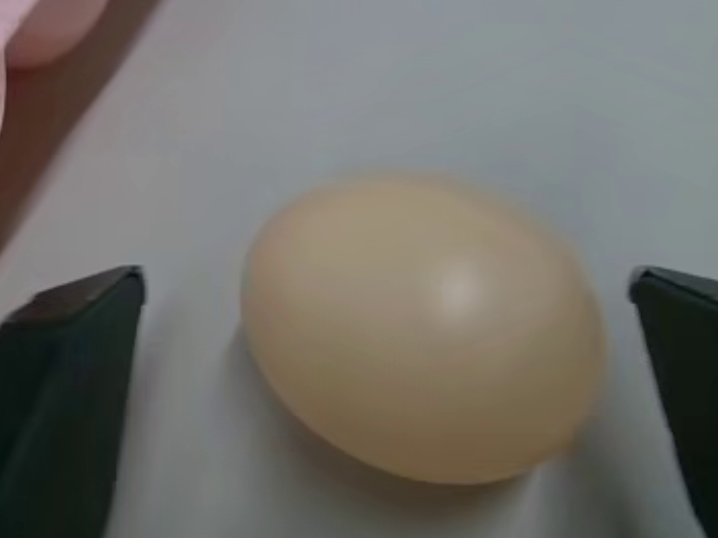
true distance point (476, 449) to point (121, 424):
4.2 cm
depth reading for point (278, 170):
14.1 cm
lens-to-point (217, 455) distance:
11.3 cm
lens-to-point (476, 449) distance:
9.6 cm
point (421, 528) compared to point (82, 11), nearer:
Point (421, 528)
